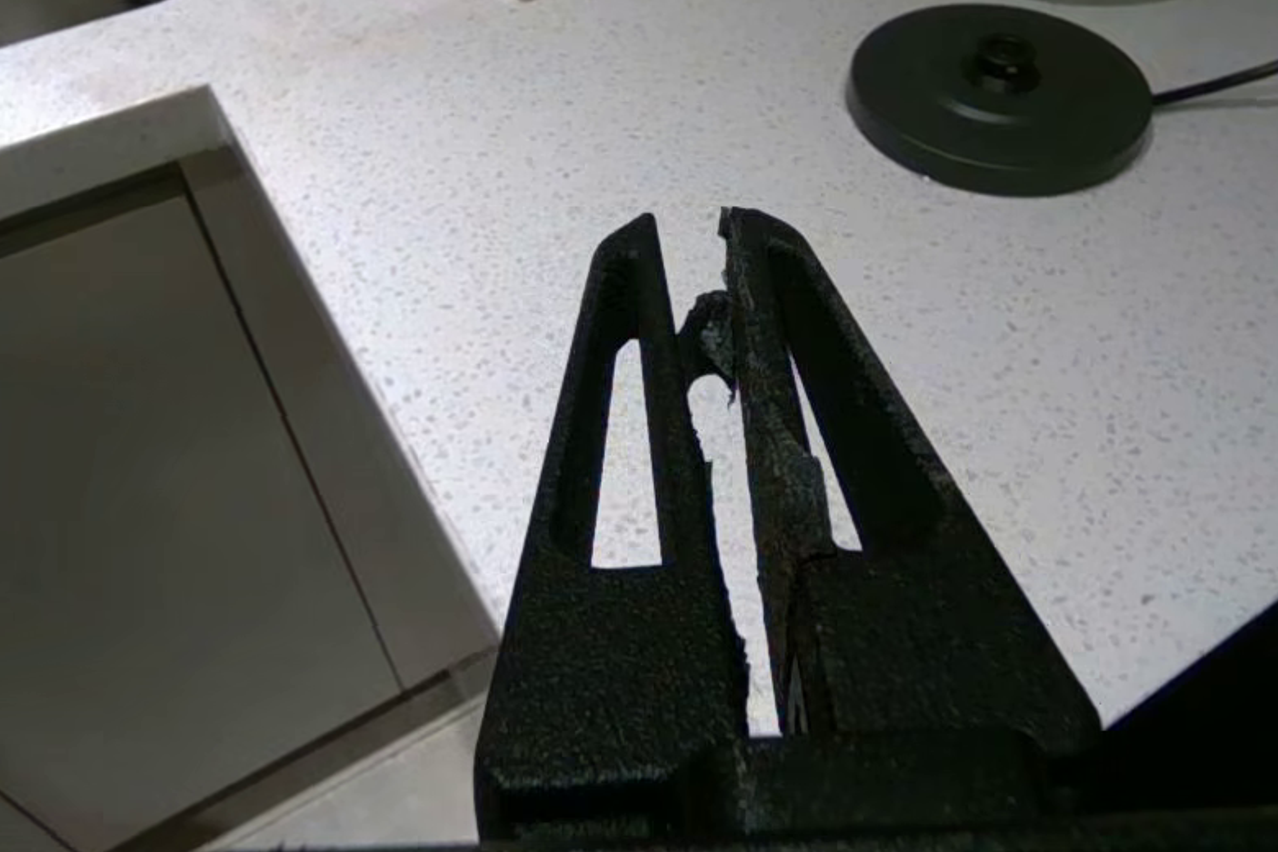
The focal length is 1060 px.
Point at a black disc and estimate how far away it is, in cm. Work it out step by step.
Position in the image: (995, 94)
Opposite edges: (851, 75), (1147, 124)
Size in the image = sqrt((1147 - 851)^2 + (124 - 75)^2) = 300 px
Actual size: about 13.9 cm
Distance = focal length * actual size / size in the image = 1060 * 13.9 / 300 = 49.1 cm
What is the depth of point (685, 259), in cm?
45.4
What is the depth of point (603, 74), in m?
0.557
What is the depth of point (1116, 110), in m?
0.496
